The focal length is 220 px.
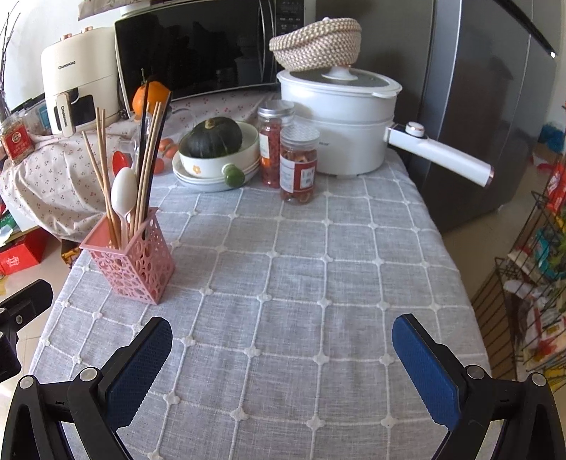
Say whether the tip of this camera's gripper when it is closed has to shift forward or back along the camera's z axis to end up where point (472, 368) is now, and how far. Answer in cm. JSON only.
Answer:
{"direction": "back", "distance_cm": 6.6}

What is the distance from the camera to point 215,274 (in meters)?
0.32

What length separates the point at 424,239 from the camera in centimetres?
36.0

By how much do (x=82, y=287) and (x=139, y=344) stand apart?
32.7cm

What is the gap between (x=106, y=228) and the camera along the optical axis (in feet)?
0.86

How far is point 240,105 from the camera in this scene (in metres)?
0.62

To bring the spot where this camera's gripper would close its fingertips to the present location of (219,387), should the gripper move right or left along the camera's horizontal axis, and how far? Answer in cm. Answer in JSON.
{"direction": "left", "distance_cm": 6.5}

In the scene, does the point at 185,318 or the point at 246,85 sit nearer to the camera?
the point at 185,318

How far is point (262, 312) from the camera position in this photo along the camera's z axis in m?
0.28

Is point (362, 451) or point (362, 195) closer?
point (362, 451)

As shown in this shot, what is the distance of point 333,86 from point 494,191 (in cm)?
91.5

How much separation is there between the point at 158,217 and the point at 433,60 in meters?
0.63

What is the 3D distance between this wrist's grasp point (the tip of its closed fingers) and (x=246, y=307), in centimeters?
17.1

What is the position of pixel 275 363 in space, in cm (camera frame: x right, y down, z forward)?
(-0.9, 12.7, 24.1)

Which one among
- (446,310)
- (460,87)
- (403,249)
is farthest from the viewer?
(460,87)

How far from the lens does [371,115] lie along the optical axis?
0.38 metres

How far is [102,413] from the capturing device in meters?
0.05

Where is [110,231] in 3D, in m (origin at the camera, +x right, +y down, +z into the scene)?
(-0.211, -0.008, 0.263)

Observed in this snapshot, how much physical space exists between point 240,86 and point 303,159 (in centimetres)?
35.5

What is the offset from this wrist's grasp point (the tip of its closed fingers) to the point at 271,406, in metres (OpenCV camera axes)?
(-0.013, 0.123, 0.079)

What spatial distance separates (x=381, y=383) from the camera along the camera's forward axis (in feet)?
0.72

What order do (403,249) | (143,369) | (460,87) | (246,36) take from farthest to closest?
1. (246,36)
2. (460,87)
3. (403,249)
4. (143,369)

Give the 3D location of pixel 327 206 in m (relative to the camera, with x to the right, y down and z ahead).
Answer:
(0.070, -0.051, 0.415)

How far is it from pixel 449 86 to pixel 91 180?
879mm

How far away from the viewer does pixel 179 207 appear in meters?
0.41

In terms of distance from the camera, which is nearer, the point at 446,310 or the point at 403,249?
the point at 446,310

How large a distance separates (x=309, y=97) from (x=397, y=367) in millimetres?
394
